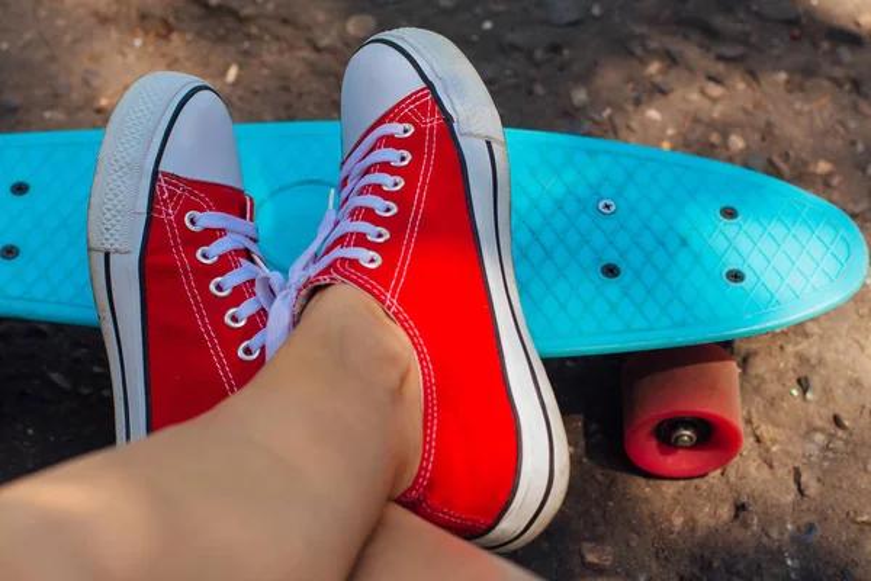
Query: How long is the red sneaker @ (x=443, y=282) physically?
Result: about 241 mm
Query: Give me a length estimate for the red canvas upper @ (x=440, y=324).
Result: about 191 mm
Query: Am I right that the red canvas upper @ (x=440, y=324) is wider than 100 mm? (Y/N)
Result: N
